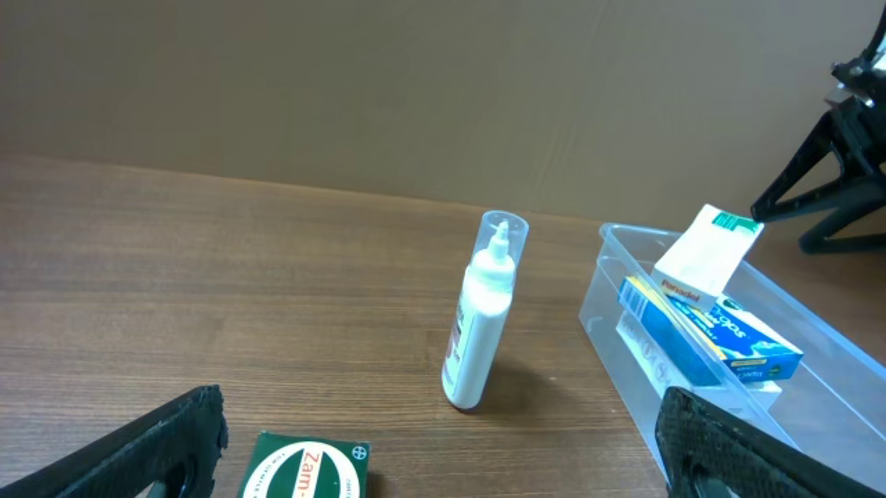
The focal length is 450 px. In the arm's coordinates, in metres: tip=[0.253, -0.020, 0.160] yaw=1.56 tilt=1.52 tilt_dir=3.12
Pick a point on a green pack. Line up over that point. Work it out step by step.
Green pack: at (302, 468)
Where the gripper would land: below the picture
Gap right in the picture ≈ -0.054 m
Gap up in the picture ≈ 0.078 m
Picture right, in the arm's axes = (cos(yaw), sin(yaw)) = (cos(1.56), sin(1.56)) = (0.011, 1.000)
Picture up, in the arm's axes = (-sin(yaw), cos(yaw)) = (-1.000, 0.011)
Move = gap right * picture right + gap up * picture up = -0.054 * (0.011, 1.000) + 0.078 * (-1.000, 0.011) = (-0.079, -0.053) m
Target = tip + move = (0.253, -0.020) + (-0.079, -0.053) = (0.174, -0.073) m
Distance to move = sqrt((-0.079)^2 + (-0.053)^2) = 0.095 m
Lined up to begin with (within 0.02 m)? 0.095 >= 0.02, so no
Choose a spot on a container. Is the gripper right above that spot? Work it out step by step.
Container: at (825, 414)
Where the gripper would land: below the picture
Gap right in the picture ≈ 0.281 m
Gap up in the picture ≈ 0.146 m
Picture right, in the arm's axes = (cos(yaw), sin(yaw)) = (cos(1.56), sin(1.56)) = (0.011, 1.000)
Picture up, in the arm's axes = (-sin(yaw), cos(yaw)) = (-1.000, 0.011)
Move = gap right * picture right + gap up * picture up = 0.281 * (0.011, 1.000) + 0.146 * (-1.000, 0.011) = (-0.143, 0.283) m
Target = tip + move = (0.253, -0.020) + (-0.143, 0.283) = (0.110, 0.263) m
Distance to move = sqrt((-0.143)^2 + 0.283^2) = 0.317 m
Lined up (within 0.02 m)? 0.317 >= 0.02, so no
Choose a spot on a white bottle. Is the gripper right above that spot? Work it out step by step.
White bottle: at (490, 274)
Where the gripper would land: below the picture
Gap right in the picture ≈ 0.037 m
Gap up in the picture ≈ 0.167 m
Picture right, in the arm's axes = (cos(yaw), sin(yaw)) = (cos(1.56), sin(1.56)) = (0.011, 1.000)
Picture up, in the arm's axes = (-sin(yaw), cos(yaw)) = (-1.000, 0.011)
Move = gap right * picture right + gap up * picture up = 0.037 * (0.011, 1.000) + 0.167 * (-1.000, 0.011) = (-0.167, 0.039) m
Target = tip + move = (0.253, -0.020) + (-0.167, 0.039) = (0.086, 0.019) m
Distance to move = sqrt((-0.167)^2 + 0.039^2) = 0.171 m
Lined up (within 0.02 m)? 0.171 >= 0.02, so no
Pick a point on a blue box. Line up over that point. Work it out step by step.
Blue box: at (752, 350)
Where the gripper would land: below the picture
Gap right in the picture ≈ 0.233 m
Gap up in the picture ≈ 0.174 m
Picture right, in the arm's axes = (cos(yaw), sin(yaw)) = (cos(1.56), sin(1.56)) = (0.011, 1.000)
Picture up, in the arm's axes = (-sin(yaw), cos(yaw)) = (-1.000, 0.011)
Move = gap right * picture right + gap up * picture up = 0.233 * (0.011, 1.000) + 0.174 * (-1.000, 0.011) = (-0.171, 0.235) m
Target = tip + move = (0.253, -0.020) + (-0.171, 0.235) = (0.082, 0.215) m
Distance to move = sqrt((-0.171)^2 + 0.235^2) = 0.291 m
Lined up to begin with (within 0.02 m)? 0.291 >= 0.02, so no
